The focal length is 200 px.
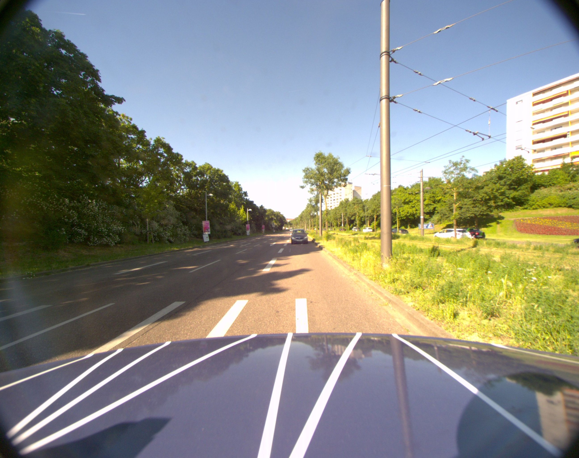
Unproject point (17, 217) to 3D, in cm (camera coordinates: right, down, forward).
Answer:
(-1523, -74, 1135)

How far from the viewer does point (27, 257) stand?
34.3ft

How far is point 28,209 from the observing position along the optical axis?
470 inches

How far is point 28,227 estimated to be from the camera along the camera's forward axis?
1174 centimetres

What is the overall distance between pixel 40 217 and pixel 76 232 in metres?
1.80

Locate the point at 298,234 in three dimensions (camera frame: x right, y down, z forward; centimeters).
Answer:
(82, 33, 2209)

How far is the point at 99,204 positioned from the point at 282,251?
16.0 metres

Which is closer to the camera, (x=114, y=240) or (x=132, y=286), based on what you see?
(x=132, y=286)

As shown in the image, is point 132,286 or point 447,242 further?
point 447,242

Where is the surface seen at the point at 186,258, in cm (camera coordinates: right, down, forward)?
(-661, 174, 1290)

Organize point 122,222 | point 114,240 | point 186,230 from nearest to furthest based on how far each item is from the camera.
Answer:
1. point 114,240
2. point 122,222
3. point 186,230

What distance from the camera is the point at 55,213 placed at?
13272mm

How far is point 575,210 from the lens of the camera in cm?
3066

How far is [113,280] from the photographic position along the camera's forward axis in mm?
7487

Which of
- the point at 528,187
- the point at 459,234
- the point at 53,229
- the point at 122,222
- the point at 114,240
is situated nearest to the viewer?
the point at 53,229

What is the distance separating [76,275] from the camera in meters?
8.83

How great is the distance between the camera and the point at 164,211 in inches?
915

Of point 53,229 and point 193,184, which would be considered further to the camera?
point 193,184

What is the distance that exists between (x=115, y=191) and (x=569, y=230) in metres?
51.6

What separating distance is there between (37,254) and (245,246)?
13.6 meters

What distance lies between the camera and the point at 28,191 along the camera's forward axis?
1212 centimetres

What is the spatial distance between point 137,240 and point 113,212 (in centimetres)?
282

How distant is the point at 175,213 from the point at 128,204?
5.34 meters
